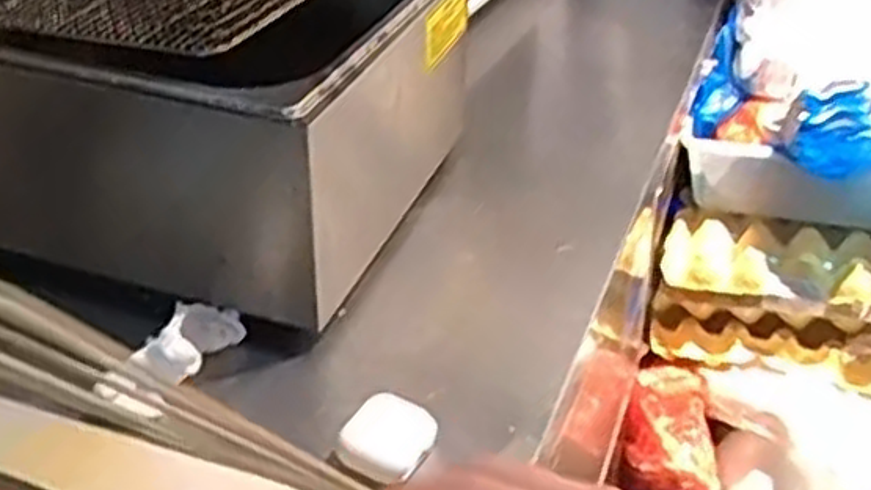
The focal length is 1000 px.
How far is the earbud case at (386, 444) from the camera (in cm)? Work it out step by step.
Edges: (349, 418), (427, 457)
Real span: about 4.8 cm
Span in the image = sqrt((427 - 349)^2 + (457 - 418)^2) = 87 px
Depth = focal length * real span / span in the image = 1000 * 4.8 / 87 = 55.2 cm
